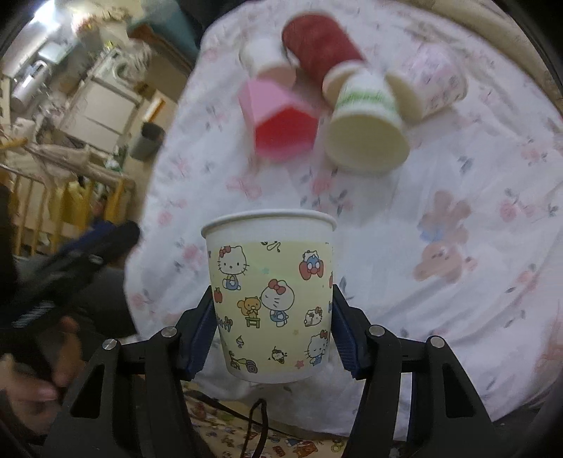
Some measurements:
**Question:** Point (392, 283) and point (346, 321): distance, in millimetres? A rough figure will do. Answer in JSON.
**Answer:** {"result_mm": 84}

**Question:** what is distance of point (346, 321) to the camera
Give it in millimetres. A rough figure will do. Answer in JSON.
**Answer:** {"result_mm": 85}

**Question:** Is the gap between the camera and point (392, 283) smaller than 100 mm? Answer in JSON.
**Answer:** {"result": false}

